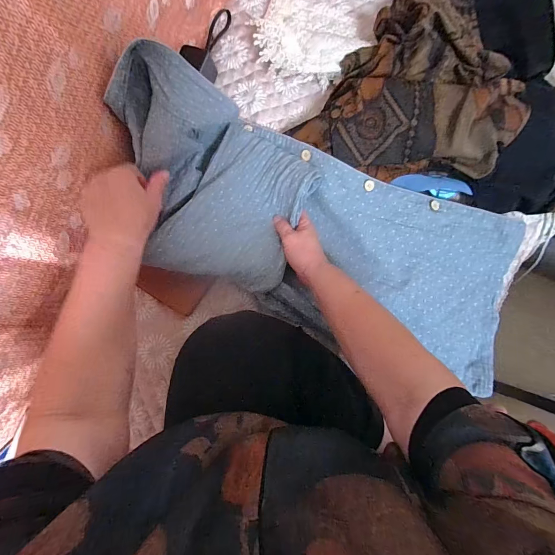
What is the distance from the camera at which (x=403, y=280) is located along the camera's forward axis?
54.7cm

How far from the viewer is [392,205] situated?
0.54m

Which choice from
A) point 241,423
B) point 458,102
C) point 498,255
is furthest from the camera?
point 498,255

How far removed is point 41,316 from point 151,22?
45.2cm

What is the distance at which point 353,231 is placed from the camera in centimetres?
54.4

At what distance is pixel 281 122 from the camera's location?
58.4cm

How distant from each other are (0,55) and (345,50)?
470 millimetres

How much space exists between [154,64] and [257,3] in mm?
305

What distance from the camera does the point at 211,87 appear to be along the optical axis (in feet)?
1.51

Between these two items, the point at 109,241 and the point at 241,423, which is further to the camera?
the point at 109,241

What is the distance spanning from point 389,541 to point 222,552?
0.11m

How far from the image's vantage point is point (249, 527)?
237mm

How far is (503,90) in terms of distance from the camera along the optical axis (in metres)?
0.51

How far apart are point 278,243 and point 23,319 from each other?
1.217ft

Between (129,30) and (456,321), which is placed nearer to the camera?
(129,30)

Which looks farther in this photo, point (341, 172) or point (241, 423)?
point (341, 172)

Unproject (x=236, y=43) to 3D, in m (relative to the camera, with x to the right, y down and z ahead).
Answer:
(-0.075, -0.420, 0.582)

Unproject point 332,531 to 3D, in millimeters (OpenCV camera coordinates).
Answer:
(37, 171, 218)

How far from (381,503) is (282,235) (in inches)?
14.24

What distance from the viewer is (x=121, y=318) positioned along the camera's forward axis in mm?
387

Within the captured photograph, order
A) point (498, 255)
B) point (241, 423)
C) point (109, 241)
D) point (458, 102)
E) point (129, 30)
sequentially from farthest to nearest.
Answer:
point (498, 255), point (458, 102), point (129, 30), point (109, 241), point (241, 423)

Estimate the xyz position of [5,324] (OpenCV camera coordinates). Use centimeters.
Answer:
(-35.0, 6.0, 41.7)

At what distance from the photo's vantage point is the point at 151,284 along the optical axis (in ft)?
1.78
